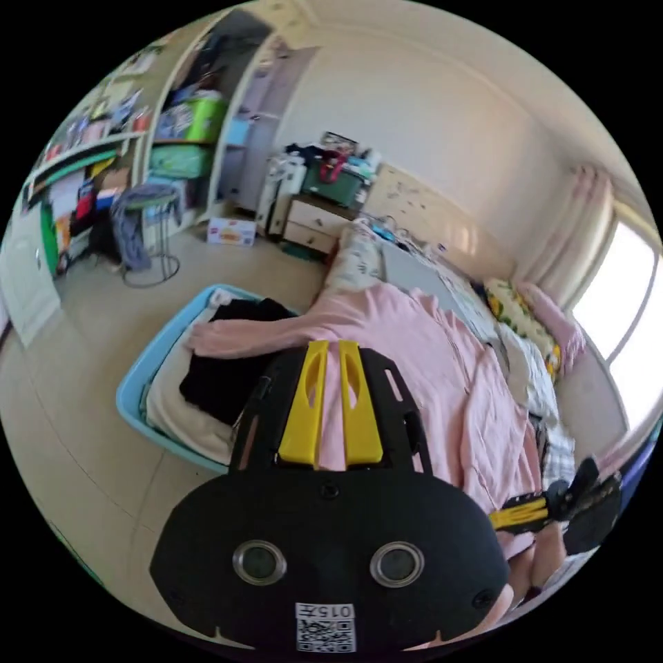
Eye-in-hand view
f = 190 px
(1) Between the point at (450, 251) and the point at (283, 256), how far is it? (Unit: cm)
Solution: 201.6 cm
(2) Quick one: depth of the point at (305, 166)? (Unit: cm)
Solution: The depth is 142.0 cm.
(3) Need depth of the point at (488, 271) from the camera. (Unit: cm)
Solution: Maybe 210.0 cm.
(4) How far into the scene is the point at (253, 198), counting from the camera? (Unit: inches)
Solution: It's roughly 76.5 in from the lens.
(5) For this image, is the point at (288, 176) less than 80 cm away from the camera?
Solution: no
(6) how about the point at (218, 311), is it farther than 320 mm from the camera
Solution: yes
